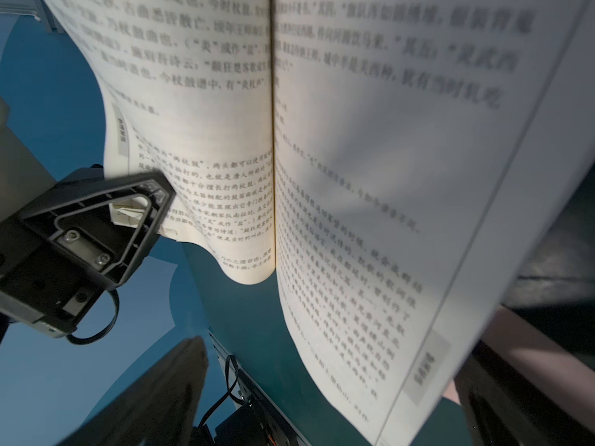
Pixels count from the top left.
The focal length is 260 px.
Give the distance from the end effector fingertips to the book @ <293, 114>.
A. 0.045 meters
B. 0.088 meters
B
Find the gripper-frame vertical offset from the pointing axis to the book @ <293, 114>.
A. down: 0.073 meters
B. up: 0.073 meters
B
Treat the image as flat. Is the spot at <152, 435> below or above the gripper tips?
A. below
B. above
A
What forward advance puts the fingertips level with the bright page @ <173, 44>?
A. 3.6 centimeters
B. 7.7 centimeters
A
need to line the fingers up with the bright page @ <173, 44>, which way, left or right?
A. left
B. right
A
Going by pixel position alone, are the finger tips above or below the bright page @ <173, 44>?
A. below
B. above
A
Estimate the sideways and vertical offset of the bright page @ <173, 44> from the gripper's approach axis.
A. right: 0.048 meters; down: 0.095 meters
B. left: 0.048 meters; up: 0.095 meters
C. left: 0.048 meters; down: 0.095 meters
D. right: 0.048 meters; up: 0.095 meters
B
